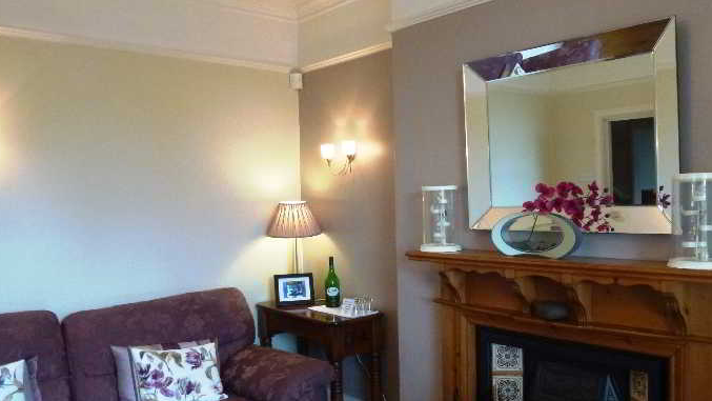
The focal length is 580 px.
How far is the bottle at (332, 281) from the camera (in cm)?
373.6
